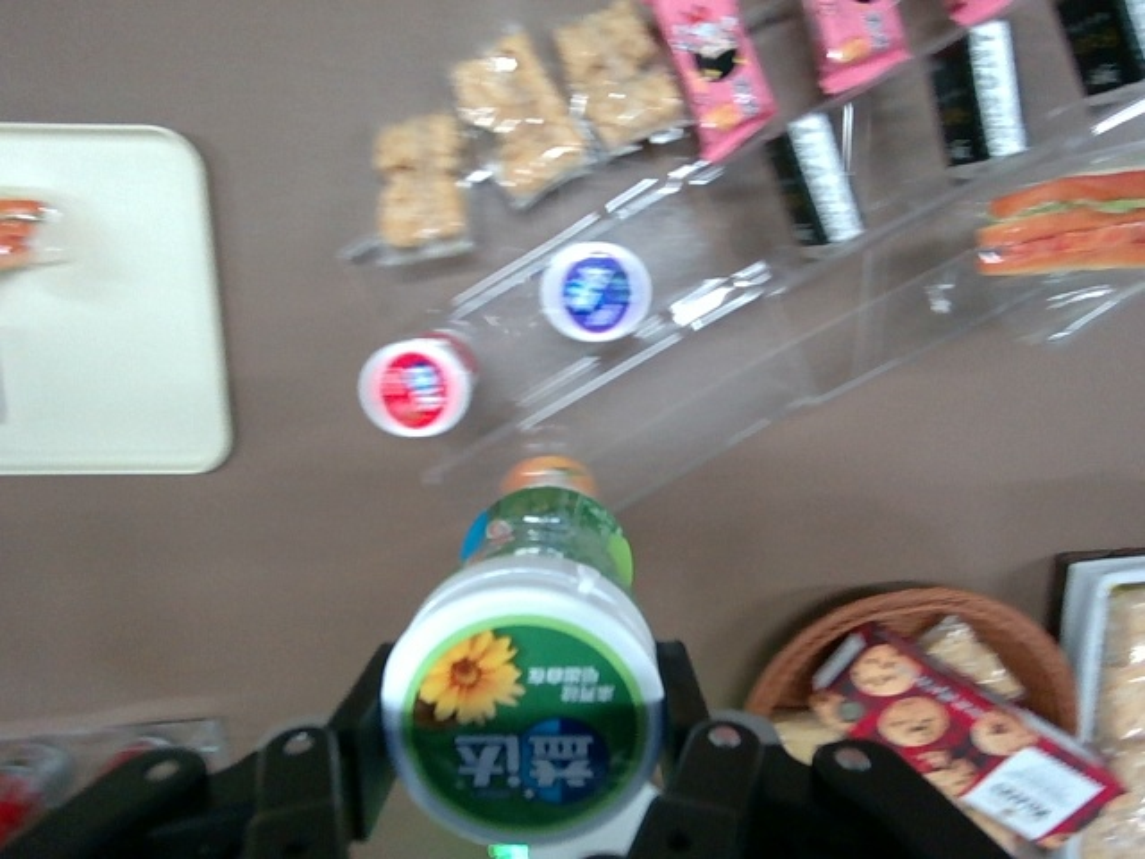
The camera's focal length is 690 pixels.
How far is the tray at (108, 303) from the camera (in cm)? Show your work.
Physical span ≈ 27.1 cm
Edge pixels: (117, 126), (117, 475)
Apparent span = 475 - 126 = 349 px
Depth = focal length × physical span / apparent span = 690 × 27.1 / 349 = 53.6 cm
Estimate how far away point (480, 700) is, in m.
0.126
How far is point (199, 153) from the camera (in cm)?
51.5
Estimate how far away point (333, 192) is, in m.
0.524
